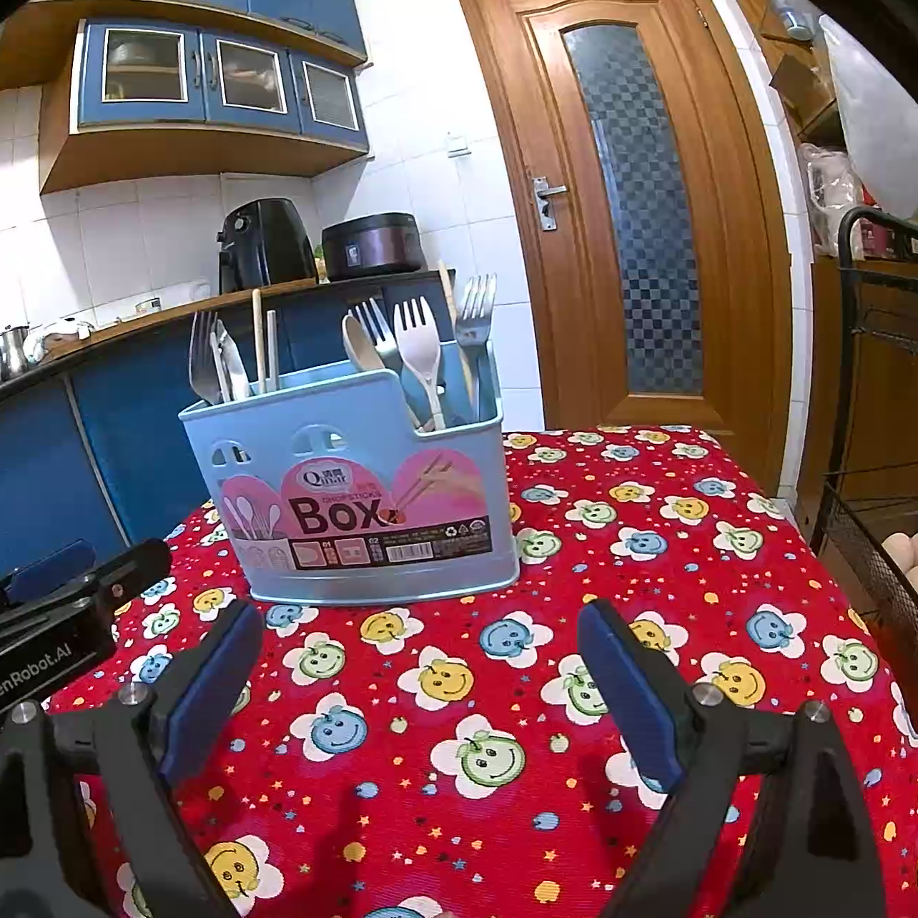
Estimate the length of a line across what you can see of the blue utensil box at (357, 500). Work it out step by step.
True size ≈ 15.8 cm
Edge pixels: (332, 364), (377, 604)
Apparent size = √((377 − 332)² + (604 − 364)²) = 244 px
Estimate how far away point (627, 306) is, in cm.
117.0
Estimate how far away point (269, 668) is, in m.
0.231
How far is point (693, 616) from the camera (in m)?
0.199
